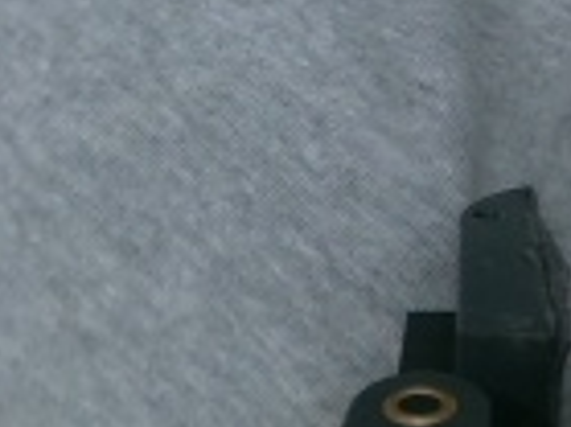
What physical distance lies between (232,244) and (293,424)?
0.022m

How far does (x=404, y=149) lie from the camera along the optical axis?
0.340 ft

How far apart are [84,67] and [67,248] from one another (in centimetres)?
2.8

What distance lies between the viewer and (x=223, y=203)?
107 millimetres

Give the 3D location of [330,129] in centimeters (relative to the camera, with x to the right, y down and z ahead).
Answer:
(0.6, -1.0, 10.8)

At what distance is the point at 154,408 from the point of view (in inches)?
3.87

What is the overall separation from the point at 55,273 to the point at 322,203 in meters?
0.031

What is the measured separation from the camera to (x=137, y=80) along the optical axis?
121 millimetres

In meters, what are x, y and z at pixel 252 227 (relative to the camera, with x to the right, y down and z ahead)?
(-0.003, 0.002, 0.104)

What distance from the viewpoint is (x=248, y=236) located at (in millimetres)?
103

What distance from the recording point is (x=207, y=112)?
115mm

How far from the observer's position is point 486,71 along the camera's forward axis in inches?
4.19

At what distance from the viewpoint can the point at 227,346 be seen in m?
0.099

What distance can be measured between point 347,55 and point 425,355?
0.154ft

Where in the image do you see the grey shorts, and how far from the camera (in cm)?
(26, 125), 12.2 cm
